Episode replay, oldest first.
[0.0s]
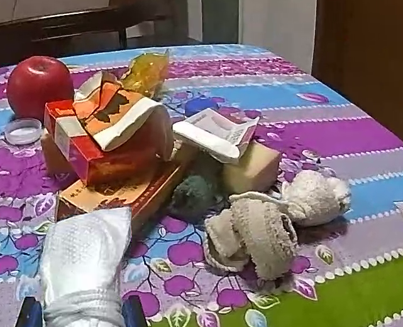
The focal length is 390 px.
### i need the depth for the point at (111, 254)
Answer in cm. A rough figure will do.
13 centimeters

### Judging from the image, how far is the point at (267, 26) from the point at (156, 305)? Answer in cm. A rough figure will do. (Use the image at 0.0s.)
257 centimeters

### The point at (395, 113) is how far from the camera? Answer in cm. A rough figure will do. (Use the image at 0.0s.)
187 centimeters

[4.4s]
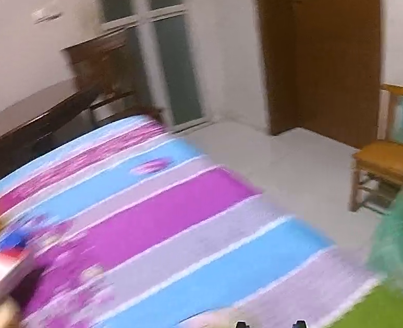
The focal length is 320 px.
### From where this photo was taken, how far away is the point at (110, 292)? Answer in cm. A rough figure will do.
22 centimeters

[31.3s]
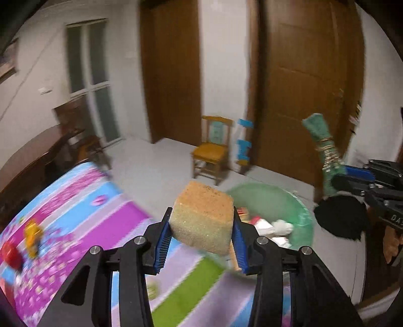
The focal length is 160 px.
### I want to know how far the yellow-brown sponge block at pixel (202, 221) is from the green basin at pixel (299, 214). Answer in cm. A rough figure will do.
31 centimeters

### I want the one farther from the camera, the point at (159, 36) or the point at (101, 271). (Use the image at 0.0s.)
the point at (159, 36)

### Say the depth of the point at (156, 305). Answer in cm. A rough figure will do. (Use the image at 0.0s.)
23 centimeters

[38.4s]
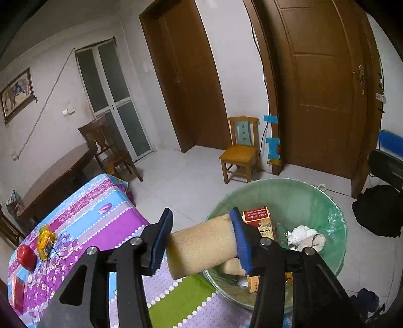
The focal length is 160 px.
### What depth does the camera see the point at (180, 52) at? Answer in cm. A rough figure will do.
138 centimeters

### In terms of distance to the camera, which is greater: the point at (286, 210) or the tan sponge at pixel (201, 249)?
the point at (286, 210)

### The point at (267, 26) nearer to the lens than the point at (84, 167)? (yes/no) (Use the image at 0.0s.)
no

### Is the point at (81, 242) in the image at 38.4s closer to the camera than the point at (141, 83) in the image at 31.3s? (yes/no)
yes

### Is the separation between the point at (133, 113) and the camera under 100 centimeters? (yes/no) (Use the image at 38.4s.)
no

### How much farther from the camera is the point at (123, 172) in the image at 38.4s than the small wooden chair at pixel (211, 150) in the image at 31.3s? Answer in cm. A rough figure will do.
76 centimeters

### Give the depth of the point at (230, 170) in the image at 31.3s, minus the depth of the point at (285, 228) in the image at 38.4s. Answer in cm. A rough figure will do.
125 centimeters

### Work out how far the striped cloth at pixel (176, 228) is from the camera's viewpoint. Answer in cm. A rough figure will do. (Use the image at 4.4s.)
27 centimeters

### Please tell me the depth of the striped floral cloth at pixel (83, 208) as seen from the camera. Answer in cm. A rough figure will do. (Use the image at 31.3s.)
30 centimeters

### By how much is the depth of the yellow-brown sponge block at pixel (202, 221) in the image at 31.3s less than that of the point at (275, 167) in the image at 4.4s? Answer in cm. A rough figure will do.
164 centimeters

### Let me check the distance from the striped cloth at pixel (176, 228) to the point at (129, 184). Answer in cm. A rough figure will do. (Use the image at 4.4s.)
12 centimeters

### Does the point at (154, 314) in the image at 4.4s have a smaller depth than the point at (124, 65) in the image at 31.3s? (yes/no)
yes

